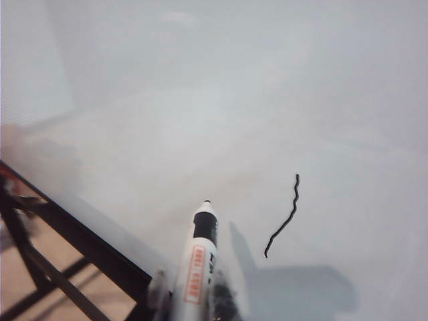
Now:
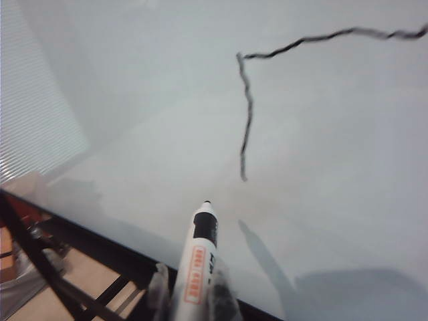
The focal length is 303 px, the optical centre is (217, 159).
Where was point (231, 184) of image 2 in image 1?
[243, 253]
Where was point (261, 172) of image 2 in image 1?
[275, 256]
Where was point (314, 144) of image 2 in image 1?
[329, 256]
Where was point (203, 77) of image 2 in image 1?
[247, 173]
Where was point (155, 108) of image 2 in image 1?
[191, 173]
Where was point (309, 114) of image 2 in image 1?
[332, 236]
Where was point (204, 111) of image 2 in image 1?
[239, 195]
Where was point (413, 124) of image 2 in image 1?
[412, 276]
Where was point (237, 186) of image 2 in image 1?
[249, 256]
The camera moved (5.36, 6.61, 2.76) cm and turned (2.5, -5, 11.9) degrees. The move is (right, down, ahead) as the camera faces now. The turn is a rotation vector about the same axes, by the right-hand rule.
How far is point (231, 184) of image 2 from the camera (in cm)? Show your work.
Match in image 1: (243, 253)
Lens distortion: small
Without the rotation = (243, 253) rotated by (-2.5, 5, -11.9) degrees = (291, 259)
Shift in y = 259 - 184 = 75 px
Pixels from centre = 259 - 159 = 100 px
Depth = (focal length · move down - pixels from centre · move ahead) / shift = (303 · 6.61 - 100 · 2.76) / 75 = (2002.83 - 276) / 75 = 1726.83 / 75 = 23.0 cm
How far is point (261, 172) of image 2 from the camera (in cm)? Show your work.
Match in image 1: (275, 256)
Lens distortion: small
Without the rotation = (275, 256) rotated by (-2.5, 5, -11.9) degrees = (325, 256)
Shift in y = 256 - 172 = 84 px
Pixels from centre = 256 - 159 = 97 px
Depth = (focal length · move down - pixels from centre · move ahead) / shift = (303 · 6.61 - 97 · 2.76) / 84 = (2002.83 - 267.72) / 84 = 1735.11 / 84 = 20.7 cm
